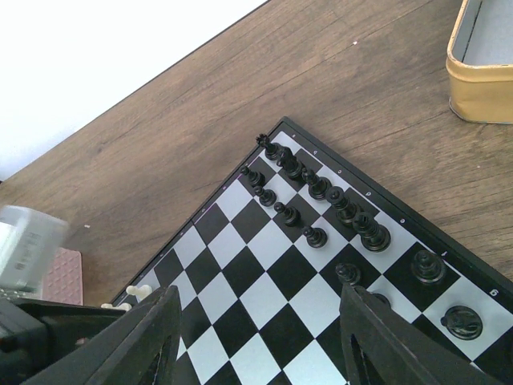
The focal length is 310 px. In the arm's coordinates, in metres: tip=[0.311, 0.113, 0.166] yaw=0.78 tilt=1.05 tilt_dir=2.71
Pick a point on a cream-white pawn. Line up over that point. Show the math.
Cream-white pawn: pixel (139, 290)
Where the gripper would land: (377, 339)
Gap right in the picture ≈ -0.208 m
Gap up in the picture ≈ 0.047 m
Picture right, in the arm's axes = (cos(yaw), sin(yaw)) = (cos(0.78), sin(0.78)) = (0.711, 0.703)
Picture up, in the arm's axes = (-sin(yaw), cos(yaw)) = (-0.703, 0.711)
Move = gap right × picture right + gap up × picture up = -0.208 × (0.711, 0.703) + 0.047 × (-0.703, 0.711) = (-0.181, -0.113) m
New position = tip + move = (0.311, 0.113) + (-0.181, -0.113) = (0.130, 0.000) m
Length of the move = √((-0.181)² + (-0.113)²) = 0.213 m
Lined up to begin with (within 0.02 m)? 0.213 ≥ 0.02, so no
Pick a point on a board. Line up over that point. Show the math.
Board: pixel (260, 290)
Where the gripper would land: (377, 339)
Gap right in the picture ≈ -0.079 m
Gap up in the picture ≈ 0.036 m
Picture right, in the arm's axes = (cos(yaw), sin(yaw)) = (cos(0.78), sin(0.78)) = (0.711, 0.703)
Picture up, in the arm's axes = (-sin(yaw), cos(yaw)) = (-0.703, 0.711)
Move = gap right × picture right + gap up × picture up = -0.079 × (0.711, 0.703) + 0.036 × (-0.703, 0.711) = (-0.081, -0.030) m
New position = tip + move = (0.311, 0.113) + (-0.081, -0.030) = (0.230, 0.083) m
Length of the move = √((-0.081)² + (-0.030)²) = 0.086 m
Lined up to begin with (within 0.02 m)? 0.086 ≥ 0.02, so no
